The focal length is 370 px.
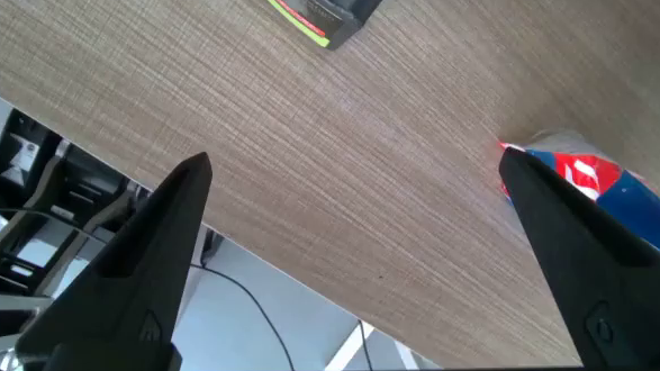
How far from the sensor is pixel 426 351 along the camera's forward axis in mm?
312

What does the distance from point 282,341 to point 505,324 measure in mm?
953

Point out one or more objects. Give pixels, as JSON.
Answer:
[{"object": "dark bottle", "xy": [323, 3]}]

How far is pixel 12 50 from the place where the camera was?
218 millimetres

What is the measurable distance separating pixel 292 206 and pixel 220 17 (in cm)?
13.3

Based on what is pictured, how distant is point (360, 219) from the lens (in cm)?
27.5

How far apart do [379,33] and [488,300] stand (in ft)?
0.76

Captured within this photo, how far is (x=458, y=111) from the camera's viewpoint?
263mm

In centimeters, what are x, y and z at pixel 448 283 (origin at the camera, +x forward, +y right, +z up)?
(30.1, 9.6, -8.0)

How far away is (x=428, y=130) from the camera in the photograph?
264 millimetres

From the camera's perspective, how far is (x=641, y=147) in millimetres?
290

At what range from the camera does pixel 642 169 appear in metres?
0.29

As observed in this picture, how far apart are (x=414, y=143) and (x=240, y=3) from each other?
0.15 metres

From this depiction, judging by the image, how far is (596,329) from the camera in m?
0.08

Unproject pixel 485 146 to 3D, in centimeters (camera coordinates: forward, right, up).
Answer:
(27.3, 11.5, 2.9)

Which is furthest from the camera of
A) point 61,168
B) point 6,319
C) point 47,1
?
point 61,168

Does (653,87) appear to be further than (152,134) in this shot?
Yes
